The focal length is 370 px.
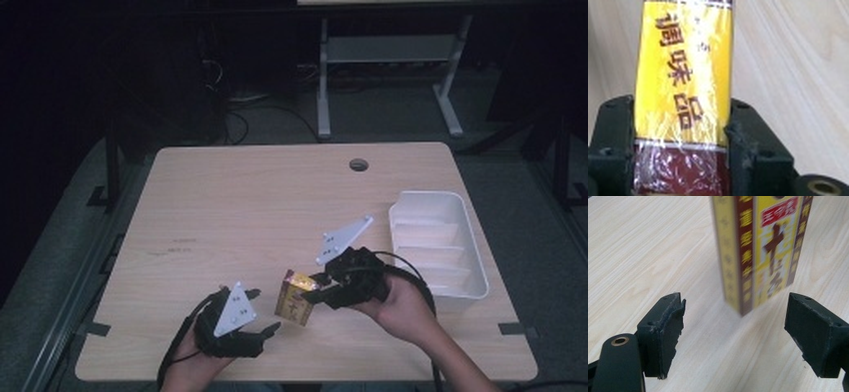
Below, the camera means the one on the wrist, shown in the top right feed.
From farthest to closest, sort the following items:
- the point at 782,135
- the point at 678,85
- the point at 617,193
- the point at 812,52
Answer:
1. the point at 812,52
2. the point at 782,135
3. the point at 678,85
4. the point at 617,193

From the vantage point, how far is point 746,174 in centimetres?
8.0

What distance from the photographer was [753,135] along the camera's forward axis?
87mm

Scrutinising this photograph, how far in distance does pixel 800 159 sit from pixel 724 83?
16.1 cm

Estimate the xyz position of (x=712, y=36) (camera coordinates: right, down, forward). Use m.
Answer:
(-0.002, -0.016, 0.098)

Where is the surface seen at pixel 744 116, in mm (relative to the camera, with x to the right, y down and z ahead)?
(6, 5, 98)

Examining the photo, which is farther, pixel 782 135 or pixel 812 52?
pixel 812 52

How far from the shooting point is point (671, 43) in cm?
9.5

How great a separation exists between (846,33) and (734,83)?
0.089m

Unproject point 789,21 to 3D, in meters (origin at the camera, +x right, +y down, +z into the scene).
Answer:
(0.050, -0.055, 0.287)

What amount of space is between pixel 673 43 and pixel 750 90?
0.168 m

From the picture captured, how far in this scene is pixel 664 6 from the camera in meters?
0.096

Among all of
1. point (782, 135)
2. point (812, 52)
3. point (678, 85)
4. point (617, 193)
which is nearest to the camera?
point (617, 193)

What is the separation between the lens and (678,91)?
9.3cm

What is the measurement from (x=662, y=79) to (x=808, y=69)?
193mm

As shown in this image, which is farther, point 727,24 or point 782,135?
point 782,135

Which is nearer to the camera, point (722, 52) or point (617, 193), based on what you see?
point (617, 193)

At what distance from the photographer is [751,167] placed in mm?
78

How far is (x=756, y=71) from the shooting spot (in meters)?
0.267

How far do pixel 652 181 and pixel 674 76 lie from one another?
0.087 feet

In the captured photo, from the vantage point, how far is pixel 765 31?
282 mm

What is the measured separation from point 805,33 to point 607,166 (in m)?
0.235

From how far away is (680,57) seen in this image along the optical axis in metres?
0.095
